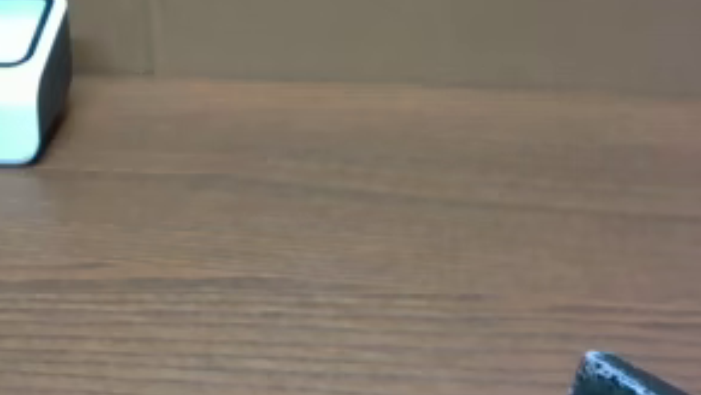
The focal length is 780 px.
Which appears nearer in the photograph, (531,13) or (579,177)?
(579,177)

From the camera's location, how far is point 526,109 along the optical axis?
0.611 m

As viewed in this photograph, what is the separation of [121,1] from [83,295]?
30.3 cm

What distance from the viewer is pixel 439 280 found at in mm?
429

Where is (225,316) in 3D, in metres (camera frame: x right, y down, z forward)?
(-0.063, 0.059, 0.390)

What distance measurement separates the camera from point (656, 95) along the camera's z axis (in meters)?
0.641

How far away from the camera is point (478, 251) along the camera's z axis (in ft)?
1.484

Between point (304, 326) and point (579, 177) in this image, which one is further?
point (579, 177)

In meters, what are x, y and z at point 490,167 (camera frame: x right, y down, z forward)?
(0.086, -0.021, 0.533)

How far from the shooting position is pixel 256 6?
0.608 metres

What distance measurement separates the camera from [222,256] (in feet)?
1.410

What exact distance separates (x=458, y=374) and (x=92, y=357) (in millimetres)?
165

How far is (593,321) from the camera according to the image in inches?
16.17

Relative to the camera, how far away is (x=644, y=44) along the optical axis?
622mm

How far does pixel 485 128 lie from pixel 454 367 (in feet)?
0.804

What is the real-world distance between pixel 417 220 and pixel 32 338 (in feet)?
0.741

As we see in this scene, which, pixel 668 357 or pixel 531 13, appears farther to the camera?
pixel 531 13

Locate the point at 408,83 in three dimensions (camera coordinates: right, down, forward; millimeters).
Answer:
(44, -92, 641)

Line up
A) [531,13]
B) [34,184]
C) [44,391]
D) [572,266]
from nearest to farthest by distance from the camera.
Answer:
[44,391] < [572,266] < [34,184] < [531,13]

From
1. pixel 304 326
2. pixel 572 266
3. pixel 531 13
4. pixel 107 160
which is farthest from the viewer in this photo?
pixel 531 13

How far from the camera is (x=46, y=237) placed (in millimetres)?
432

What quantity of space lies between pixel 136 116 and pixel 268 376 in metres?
0.280

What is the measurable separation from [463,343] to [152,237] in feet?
0.574
